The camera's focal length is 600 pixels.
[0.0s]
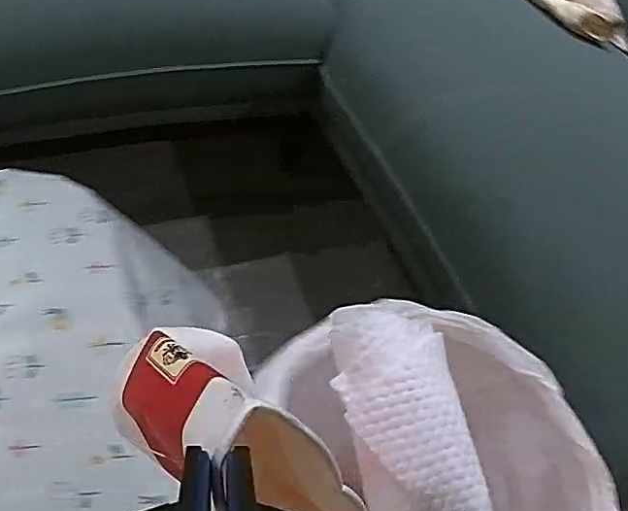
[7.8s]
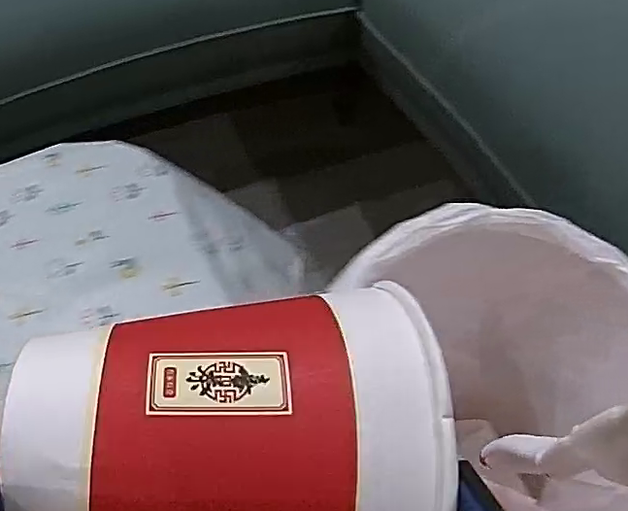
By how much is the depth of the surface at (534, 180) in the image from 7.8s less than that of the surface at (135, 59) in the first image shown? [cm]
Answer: 13.7
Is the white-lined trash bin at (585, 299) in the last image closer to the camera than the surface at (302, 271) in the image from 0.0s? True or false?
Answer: true
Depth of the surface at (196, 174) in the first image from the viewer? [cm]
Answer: 110.5
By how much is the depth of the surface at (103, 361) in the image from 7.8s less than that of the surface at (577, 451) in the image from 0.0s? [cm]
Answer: 24.3
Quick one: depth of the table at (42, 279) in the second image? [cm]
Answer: 35.3
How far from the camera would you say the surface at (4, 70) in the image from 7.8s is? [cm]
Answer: 69.0
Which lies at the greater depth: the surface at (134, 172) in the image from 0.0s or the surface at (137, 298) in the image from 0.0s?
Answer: surface at (134, 172) in the image from 0.0s
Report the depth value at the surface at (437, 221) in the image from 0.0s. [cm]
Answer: 69.1
